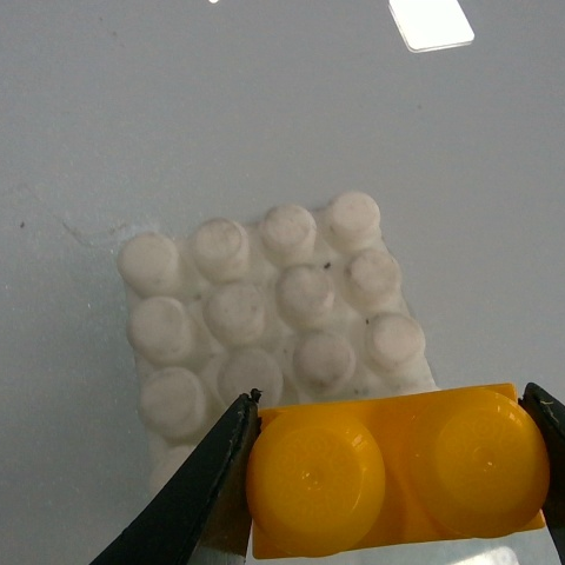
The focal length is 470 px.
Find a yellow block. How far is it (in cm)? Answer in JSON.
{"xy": [446, 464], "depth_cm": 8.2}
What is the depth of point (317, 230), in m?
0.218
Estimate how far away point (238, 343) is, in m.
0.197
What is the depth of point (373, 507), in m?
0.080
